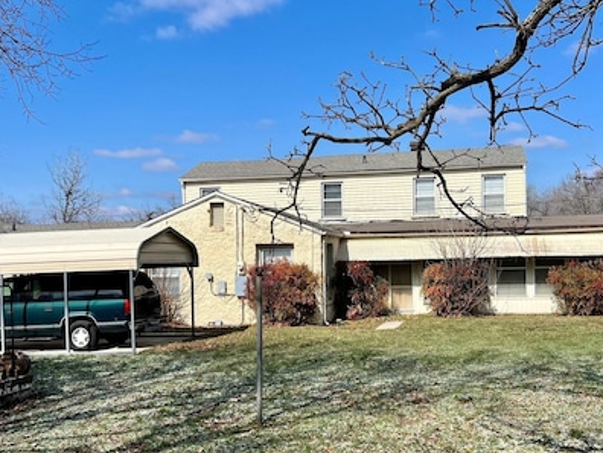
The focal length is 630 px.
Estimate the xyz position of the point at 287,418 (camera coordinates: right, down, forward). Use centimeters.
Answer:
(-19, 250, 807)

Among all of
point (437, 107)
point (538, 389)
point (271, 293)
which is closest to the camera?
point (437, 107)

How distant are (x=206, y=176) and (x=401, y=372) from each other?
19.4m

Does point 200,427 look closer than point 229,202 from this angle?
Yes

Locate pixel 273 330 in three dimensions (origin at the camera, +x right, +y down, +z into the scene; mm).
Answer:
(-828, 3066, 18480)

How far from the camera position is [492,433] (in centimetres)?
702

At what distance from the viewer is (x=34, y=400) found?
999cm

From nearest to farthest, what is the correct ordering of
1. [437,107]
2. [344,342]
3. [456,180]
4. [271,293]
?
[437,107], [344,342], [271,293], [456,180]

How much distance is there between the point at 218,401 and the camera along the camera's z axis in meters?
9.24

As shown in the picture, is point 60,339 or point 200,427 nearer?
point 200,427

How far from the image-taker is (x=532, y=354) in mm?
12684

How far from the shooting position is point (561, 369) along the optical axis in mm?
10877

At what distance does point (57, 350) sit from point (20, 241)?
284cm

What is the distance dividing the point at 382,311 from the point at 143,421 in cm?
1477

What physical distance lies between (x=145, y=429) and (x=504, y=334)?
1097 centimetres

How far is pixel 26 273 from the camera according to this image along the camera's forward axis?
48.6 ft

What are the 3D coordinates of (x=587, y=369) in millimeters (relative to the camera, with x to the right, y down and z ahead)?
(4979, 2496, 10761)

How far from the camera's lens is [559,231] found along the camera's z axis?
21305 millimetres

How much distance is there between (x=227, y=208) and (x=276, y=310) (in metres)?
4.11

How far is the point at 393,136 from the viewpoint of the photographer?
14.9 ft

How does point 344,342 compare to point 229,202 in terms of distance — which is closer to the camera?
point 344,342

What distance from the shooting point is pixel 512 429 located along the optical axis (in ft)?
23.6

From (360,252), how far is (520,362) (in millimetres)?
10585
